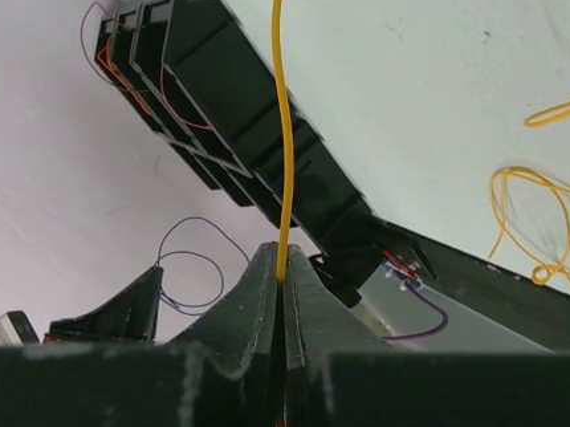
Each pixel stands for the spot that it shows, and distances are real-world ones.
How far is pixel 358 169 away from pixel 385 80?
0.596 feet

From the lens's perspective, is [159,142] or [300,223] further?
[159,142]

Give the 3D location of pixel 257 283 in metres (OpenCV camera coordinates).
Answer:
(-0.006, 0.014, 0.108)

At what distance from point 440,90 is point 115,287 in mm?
677

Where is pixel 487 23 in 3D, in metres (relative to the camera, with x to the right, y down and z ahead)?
(0.099, -0.093, 0.248)

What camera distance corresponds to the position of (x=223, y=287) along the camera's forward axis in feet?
3.13

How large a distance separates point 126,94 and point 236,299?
0.73 m

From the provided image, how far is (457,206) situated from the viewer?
430 millimetres

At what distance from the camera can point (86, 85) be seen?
748mm

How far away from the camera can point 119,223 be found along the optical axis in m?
0.83

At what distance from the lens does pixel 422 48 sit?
30.0cm

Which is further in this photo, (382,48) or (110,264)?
(110,264)

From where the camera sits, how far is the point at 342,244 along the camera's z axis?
0.60 m

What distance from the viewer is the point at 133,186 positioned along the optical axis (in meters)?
0.82

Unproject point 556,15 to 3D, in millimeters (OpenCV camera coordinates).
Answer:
(116, -85, 216)

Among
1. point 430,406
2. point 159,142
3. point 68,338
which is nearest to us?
point 430,406

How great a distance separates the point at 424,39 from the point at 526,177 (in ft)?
0.35

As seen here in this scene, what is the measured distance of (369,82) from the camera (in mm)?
380

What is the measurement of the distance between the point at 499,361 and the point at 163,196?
84.5 centimetres

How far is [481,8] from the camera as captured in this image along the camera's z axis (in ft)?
0.80

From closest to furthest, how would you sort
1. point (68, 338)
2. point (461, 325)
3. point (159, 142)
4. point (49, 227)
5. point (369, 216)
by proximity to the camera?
point (68, 338)
point (369, 216)
point (461, 325)
point (49, 227)
point (159, 142)

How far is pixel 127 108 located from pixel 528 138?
2.076 feet

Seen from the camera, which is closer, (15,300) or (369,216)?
(369,216)
